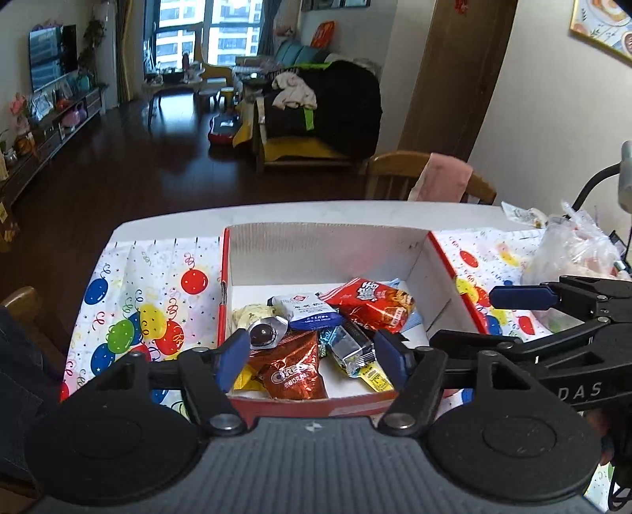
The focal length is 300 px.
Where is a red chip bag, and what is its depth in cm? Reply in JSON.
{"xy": [376, 306], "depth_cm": 33.8}
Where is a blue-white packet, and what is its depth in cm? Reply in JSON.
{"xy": [303, 311], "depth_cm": 32.6}
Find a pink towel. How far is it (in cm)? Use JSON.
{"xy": [444, 179], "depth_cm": 83.2}
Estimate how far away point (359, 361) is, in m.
0.320
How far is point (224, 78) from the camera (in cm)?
346.3
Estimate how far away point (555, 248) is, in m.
0.409
